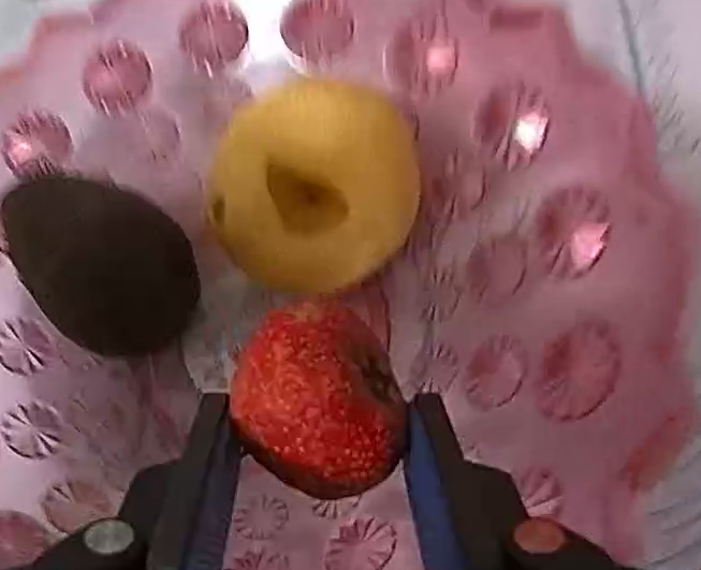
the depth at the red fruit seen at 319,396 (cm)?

10.7cm

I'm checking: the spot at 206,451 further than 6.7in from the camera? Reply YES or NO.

NO

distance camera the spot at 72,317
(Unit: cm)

20.5cm

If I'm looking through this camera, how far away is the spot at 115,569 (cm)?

7.3cm

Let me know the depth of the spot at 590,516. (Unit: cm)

14.1cm

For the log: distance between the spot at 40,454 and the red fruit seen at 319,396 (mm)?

150mm

